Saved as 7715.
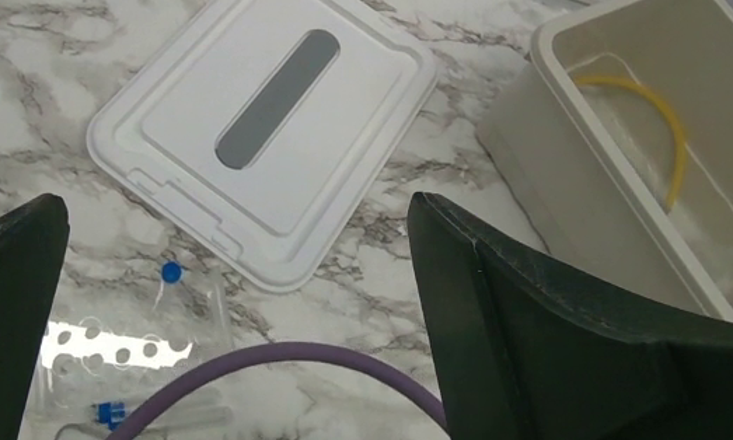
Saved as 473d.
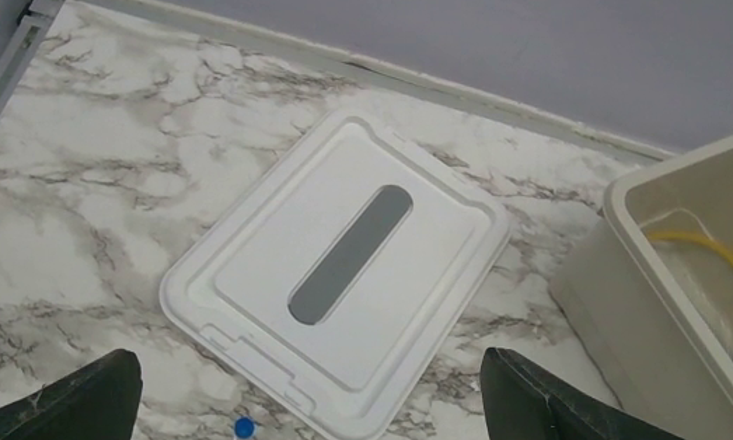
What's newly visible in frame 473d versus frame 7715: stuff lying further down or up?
up
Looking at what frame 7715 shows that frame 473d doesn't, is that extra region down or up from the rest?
down
